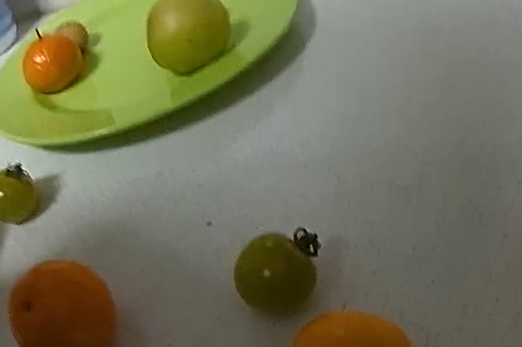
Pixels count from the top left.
Which direction, right or left, is a sideways-moving arm going if it passes over the smooth orange @ (62, 305) before the green fruit @ (272, 271)?
A) right
B) left
A
If someone at the camera is told to take the leftmost of the two, which do they pick, the green fruit @ (272, 271) or the smooth orange @ (62, 305)?
A) the smooth orange
B) the green fruit
A
Suppose the arm on whichever side of the frame is closer handles the green plate @ (121, 90). Is that the left-side arm?
A) yes
B) no
A
